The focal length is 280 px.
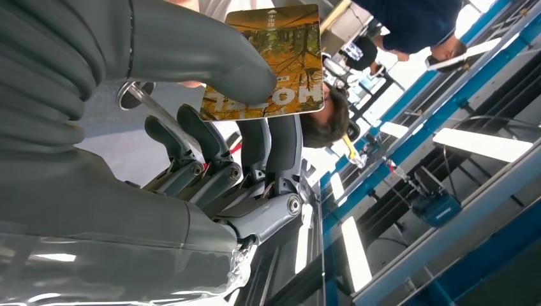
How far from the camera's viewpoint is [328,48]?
2.19 m

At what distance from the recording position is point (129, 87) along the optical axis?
70.49 inches

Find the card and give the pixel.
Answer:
(268,60)
